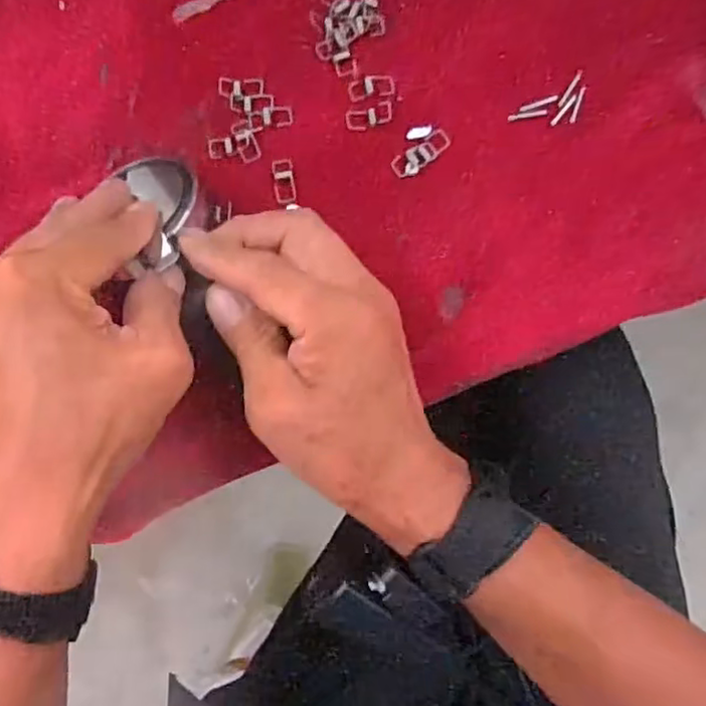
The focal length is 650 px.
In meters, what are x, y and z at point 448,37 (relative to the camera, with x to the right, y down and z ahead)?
(0.050, -0.171, 0.360)

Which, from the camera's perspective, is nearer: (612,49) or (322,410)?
(322,410)

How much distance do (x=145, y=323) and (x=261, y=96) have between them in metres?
0.166

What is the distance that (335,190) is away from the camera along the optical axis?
34.9 cm

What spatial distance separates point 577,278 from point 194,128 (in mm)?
220

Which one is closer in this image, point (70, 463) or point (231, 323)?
point (70, 463)

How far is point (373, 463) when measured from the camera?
10.59 inches

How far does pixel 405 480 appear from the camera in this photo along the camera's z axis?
27.5cm

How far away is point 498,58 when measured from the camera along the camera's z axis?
14.20 inches

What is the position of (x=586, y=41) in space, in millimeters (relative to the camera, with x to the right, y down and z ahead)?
(122, -166, 363)

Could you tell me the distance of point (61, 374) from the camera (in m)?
0.218

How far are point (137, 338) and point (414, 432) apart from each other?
125 mm

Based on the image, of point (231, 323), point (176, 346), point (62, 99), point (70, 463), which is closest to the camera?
point (70, 463)

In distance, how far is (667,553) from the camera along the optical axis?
1.451ft

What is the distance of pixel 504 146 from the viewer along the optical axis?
1.169 ft

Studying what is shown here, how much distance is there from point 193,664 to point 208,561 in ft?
0.494

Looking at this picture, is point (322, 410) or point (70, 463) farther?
point (322, 410)

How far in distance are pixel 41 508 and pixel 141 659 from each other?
88.3cm

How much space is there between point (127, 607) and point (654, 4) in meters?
0.987

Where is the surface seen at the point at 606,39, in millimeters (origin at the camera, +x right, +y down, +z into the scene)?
(132, -166, 363)

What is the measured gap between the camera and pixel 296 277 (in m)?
0.269

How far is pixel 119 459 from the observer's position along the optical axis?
23.5 centimetres

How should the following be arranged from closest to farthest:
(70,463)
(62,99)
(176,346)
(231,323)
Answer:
(70,463), (176,346), (231,323), (62,99)
